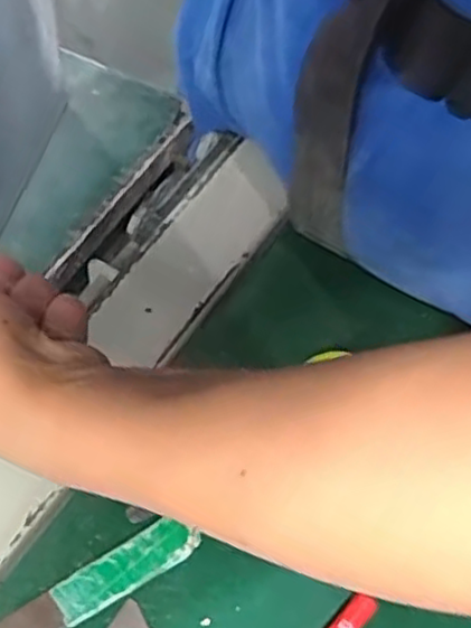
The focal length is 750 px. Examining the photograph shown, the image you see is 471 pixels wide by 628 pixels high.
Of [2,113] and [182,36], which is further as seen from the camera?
[182,36]

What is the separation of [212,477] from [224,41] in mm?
268

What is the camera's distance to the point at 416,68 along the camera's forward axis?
30.6cm

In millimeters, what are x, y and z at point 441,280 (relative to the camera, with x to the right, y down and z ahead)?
(92, -13, 360)

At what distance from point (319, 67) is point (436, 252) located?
9.5cm

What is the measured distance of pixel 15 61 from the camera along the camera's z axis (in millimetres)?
382

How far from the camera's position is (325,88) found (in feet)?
1.034

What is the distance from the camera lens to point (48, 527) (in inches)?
12.21

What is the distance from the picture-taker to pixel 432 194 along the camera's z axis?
0.335 metres

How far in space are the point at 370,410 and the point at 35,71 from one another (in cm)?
31.7

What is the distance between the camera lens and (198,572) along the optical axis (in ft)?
0.993

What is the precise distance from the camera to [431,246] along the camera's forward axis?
0.349 meters

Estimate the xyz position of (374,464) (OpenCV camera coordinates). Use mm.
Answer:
(28, 32, 156)

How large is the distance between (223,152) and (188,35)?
67mm

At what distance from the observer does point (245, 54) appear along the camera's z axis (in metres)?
0.370

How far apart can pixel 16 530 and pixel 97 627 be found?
5.3 cm

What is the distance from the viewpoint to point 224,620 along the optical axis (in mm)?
292

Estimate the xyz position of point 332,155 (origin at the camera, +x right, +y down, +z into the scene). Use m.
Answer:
(0.039, -0.064, 0.335)

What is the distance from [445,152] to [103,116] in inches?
9.00
